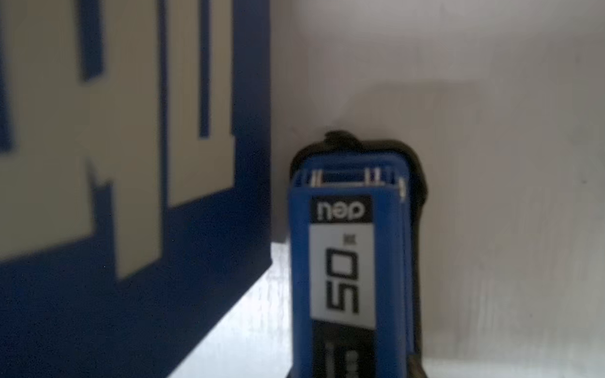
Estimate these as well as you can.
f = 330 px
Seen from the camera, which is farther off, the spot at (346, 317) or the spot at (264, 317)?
That would be the spot at (264, 317).
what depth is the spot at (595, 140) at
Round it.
I'd estimate 3 inches.
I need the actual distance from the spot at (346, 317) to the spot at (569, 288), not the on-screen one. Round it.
The distance is about 3 inches.
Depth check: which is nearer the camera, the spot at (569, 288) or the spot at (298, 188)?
The spot at (298, 188) is closer to the camera.
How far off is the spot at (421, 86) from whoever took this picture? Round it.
Depth: 4 inches.
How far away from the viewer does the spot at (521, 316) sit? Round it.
I'd estimate 4 inches.
